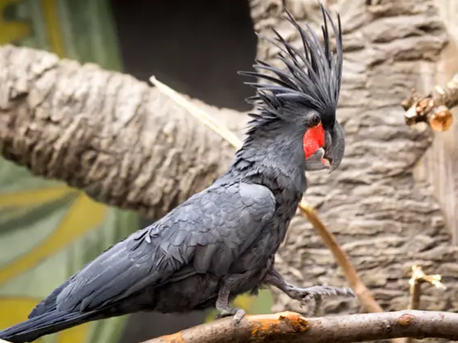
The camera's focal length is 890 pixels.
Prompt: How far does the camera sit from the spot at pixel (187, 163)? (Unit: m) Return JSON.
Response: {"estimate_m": 1.44}

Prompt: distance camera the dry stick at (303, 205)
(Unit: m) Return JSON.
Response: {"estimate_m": 1.19}

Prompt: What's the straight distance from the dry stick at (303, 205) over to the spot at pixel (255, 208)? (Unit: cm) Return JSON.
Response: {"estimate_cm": 25}

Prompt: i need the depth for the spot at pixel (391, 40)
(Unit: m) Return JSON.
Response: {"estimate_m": 1.39}

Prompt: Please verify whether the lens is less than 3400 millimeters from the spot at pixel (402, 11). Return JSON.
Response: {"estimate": true}

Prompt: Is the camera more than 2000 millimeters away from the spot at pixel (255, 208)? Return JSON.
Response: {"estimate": false}

